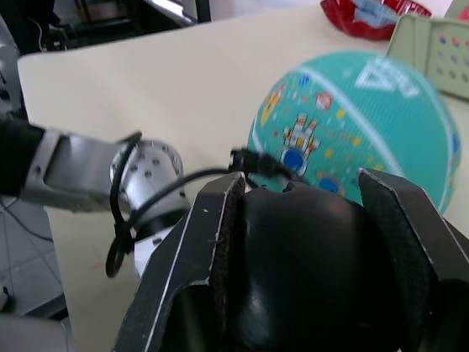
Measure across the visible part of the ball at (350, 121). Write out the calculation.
True size ≈ 15.4 cm
Edges: (271, 91), (459, 163)
Size in pixels = √((459 - 271)² + (163 - 91)²) = 201 px
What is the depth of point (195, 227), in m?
0.066
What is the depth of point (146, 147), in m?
0.270
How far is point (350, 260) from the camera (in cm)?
6.9
